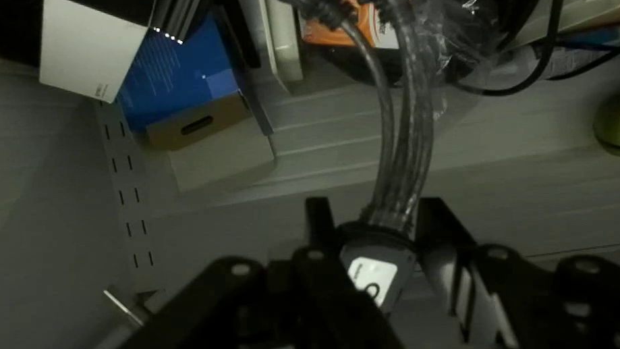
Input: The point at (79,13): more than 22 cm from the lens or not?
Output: yes
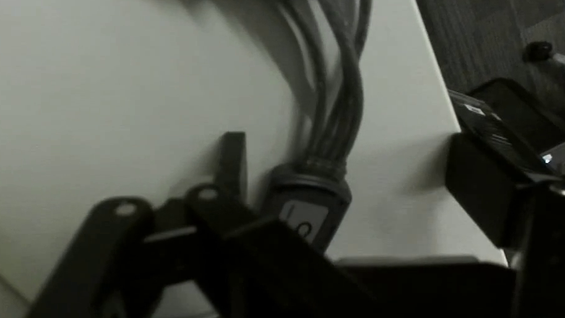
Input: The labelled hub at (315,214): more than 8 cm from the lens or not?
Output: yes
